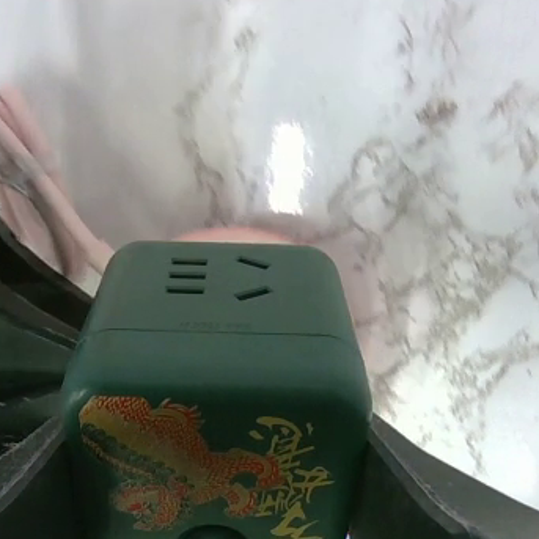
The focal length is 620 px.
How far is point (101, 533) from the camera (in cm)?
12.4
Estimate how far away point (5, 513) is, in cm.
8.7
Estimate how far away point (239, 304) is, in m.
0.12
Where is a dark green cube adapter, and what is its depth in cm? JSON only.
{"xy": [219, 398], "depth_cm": 10.5}
